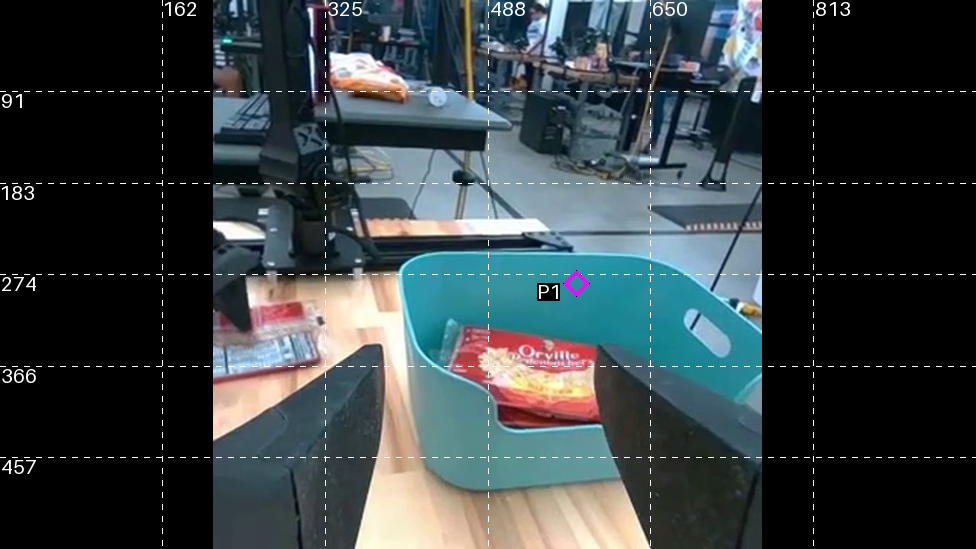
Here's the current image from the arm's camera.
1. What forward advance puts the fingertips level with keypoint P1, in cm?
36.4 centimeters
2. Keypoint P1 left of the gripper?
No
